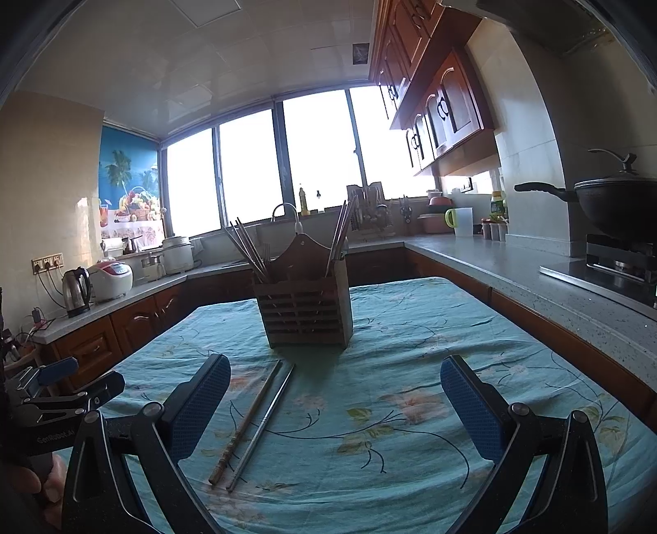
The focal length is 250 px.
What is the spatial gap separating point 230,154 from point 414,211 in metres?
1.736

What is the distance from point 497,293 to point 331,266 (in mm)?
355

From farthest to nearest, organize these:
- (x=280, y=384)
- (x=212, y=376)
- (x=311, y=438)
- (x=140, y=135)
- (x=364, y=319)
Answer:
1. (x=140, y=135)
2. (x=364, y=319)
3. (x=280, y=384)
4. (x=311, y=438)
5. (x=212, y=376)

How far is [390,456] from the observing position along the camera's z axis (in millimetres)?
172

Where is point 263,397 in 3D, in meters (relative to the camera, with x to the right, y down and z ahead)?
(-0.086, 0.143, 0.281)

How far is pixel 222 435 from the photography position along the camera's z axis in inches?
8.42

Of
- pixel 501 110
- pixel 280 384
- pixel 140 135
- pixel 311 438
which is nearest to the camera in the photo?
pixel 311 438

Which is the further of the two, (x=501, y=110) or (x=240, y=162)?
(x=240, y=162)

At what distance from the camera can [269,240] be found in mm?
1952

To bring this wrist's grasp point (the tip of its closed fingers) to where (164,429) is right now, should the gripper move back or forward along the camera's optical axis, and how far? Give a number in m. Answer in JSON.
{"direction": "back", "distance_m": 0.074}

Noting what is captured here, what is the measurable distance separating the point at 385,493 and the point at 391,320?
1.134 feet

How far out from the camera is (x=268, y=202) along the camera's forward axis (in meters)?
2.104

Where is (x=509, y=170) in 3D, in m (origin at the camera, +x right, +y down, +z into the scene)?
(0.634, -0.403, 0.683)

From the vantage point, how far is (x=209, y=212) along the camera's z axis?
2.137 m

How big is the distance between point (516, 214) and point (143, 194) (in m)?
2.732

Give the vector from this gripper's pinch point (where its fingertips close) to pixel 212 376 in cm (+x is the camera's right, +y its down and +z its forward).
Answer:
(-4.9, 0.1, -4.2)

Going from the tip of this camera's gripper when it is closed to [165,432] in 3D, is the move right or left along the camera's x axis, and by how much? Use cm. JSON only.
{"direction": "left", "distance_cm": 5.3}

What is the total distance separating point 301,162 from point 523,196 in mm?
1812

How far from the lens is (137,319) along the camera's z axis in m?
1.014

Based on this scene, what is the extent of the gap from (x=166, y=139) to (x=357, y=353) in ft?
9.618

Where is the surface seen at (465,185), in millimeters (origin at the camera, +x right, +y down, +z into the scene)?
(914, -670, 1496)

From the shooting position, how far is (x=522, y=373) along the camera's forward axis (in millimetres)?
223

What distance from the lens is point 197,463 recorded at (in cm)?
17.0

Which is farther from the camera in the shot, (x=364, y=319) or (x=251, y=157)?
(x=251, y=157)

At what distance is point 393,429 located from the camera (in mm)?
204

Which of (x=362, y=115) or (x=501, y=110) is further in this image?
(x=362, y=115)

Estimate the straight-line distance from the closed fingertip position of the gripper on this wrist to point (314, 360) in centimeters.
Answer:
24.8
